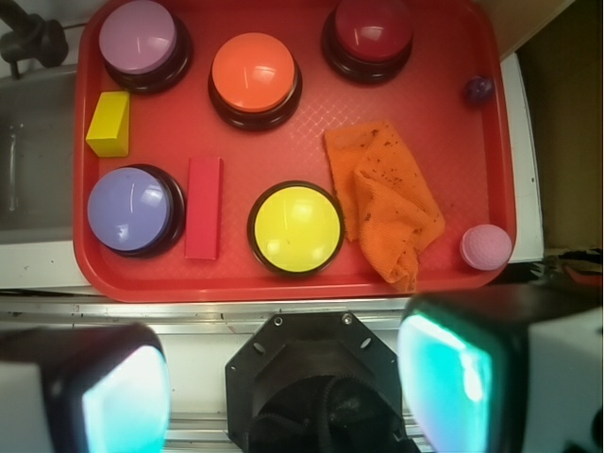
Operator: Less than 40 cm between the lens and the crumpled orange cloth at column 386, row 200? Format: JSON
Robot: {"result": true}
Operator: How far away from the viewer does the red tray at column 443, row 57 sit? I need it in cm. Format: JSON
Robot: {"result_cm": 29.5}
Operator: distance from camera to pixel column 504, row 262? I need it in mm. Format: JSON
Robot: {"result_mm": 265}
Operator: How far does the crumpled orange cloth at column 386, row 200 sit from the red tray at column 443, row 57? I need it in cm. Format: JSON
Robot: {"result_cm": 17.2}
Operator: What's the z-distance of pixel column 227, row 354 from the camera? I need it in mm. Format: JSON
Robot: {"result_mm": 278}
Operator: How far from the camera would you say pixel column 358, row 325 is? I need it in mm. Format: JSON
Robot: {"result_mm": 264}
